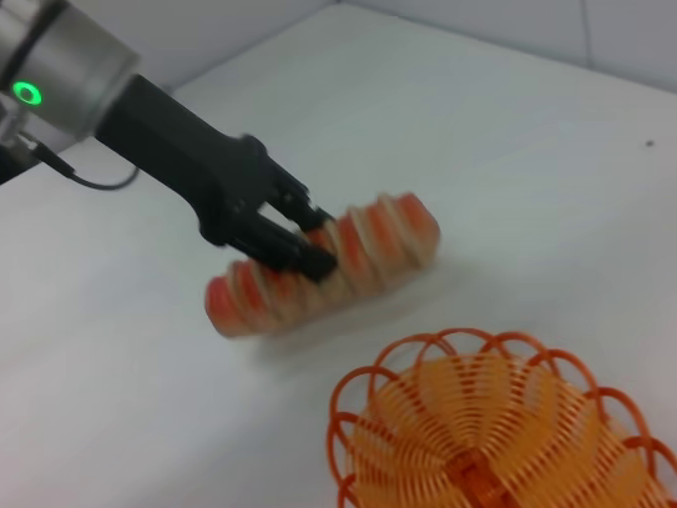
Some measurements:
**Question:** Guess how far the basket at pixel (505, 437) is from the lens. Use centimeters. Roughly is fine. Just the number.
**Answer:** 35

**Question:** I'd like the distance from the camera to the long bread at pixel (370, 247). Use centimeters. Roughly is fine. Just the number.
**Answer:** 43

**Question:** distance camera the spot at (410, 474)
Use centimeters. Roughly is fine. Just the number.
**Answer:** 35

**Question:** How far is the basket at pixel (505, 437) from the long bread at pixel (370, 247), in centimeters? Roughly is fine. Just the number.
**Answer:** 13

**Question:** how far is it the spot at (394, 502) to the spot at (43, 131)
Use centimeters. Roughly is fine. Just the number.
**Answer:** 66

